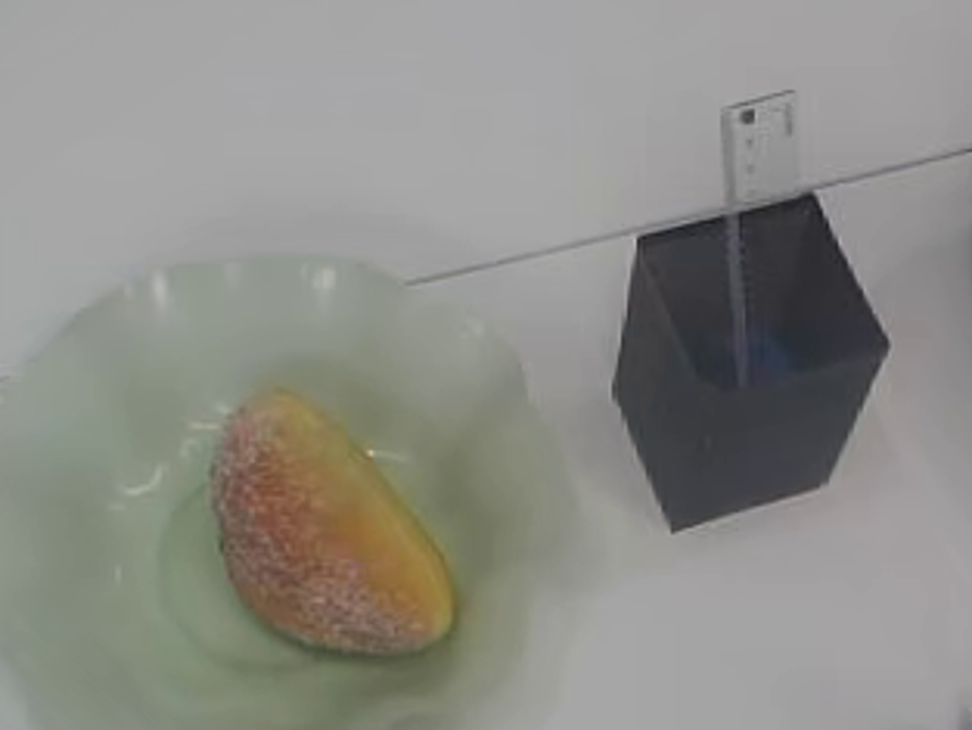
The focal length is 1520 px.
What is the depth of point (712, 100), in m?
0.726
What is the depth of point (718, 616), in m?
0.608
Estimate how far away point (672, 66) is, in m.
0.734
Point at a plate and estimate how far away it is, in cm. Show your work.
Position in the image: (48, 619)
Edges: (28, 713), (498, 342)
Span in the image = sqrt((498 - 28)^2 + (713 - 342)^2) = 599 px
Physical span ≈ 21.8 cm
Distance from the camera = focal length * physical span / span in the image = 1520 * 21.8 / 599 = 55.3 cm
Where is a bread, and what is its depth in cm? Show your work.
Position in the image: (333, 526)
Edges: (227, 426), (403, 655)
Span in the image = sqrt((403 - 227)^2 + (655 - 426)^2) = 289 px
Physical span ≈ 10.6 cm
Distance from the camera = focal length * physical span / span in the image = 1520 * 10.6 / 289 = 55.8 cm
